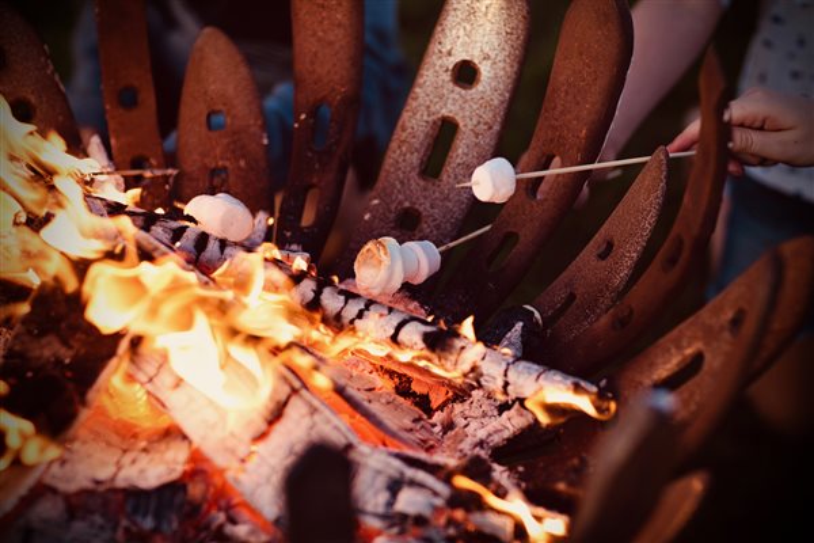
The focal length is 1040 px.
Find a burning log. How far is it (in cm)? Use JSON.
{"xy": [398, 330], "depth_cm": 65.0}
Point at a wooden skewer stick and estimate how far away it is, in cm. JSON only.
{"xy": [592, 166], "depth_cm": 71.1}
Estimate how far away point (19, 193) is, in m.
0.67
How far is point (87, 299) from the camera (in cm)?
64.3
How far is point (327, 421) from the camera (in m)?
0.60
